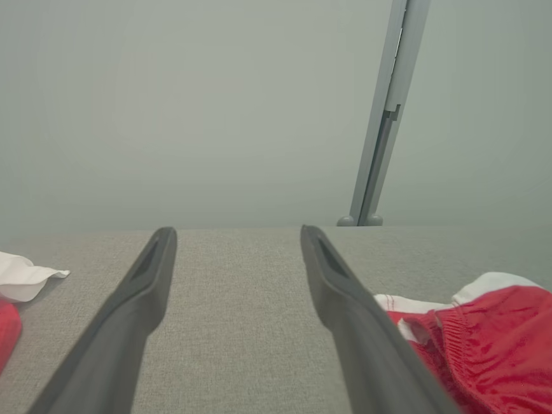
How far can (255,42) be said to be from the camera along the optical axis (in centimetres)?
57.7

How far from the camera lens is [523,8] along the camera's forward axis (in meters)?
0.638

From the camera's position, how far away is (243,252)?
378 millimetres

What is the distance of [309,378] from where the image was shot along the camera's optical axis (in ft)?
0.743

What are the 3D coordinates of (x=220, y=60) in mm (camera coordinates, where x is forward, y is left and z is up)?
(576, 103, 273)

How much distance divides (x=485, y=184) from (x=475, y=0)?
40.9cm

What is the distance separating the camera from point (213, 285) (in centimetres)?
31.2

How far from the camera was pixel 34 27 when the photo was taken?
19.08 inches

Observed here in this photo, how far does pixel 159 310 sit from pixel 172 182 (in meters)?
0.613

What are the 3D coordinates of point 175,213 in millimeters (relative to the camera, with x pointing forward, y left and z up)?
(688, 228, -16)

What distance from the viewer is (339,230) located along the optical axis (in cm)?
46.8

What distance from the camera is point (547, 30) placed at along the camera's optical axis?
66.5cm

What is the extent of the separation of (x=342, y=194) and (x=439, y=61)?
1.082 ft

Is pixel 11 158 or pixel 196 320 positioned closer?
pixel 196 320

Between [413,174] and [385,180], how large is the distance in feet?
0.217

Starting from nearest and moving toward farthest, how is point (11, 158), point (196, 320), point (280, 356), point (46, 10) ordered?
point (280, 356)
point (196, 320)
point (46, 10)
point (11, 158)

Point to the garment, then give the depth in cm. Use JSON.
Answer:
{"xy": [510, 352], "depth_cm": 21.9}

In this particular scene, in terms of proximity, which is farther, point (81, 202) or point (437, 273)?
point (81, 202)
